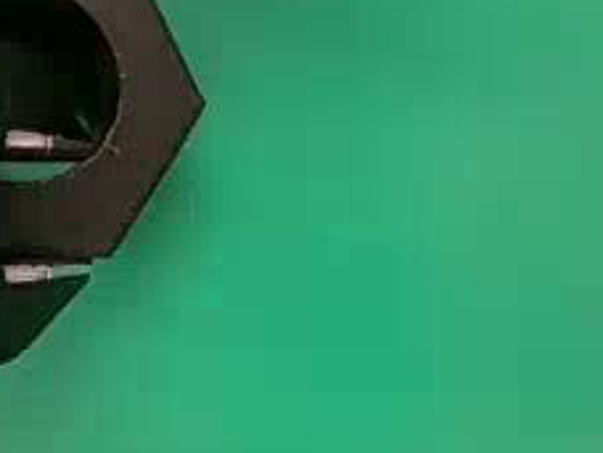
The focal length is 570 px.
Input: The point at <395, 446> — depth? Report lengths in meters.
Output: Approx. 0.293 meters.
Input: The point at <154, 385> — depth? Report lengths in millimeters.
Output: Approx. 254 millimeters.
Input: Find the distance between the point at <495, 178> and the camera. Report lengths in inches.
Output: Approx. 12.9 inches.
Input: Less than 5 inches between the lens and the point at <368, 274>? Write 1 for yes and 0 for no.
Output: 0
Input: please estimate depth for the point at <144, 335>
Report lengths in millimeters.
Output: Approx. 253 millimeters.
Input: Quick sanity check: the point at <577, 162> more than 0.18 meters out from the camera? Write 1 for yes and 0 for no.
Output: 1
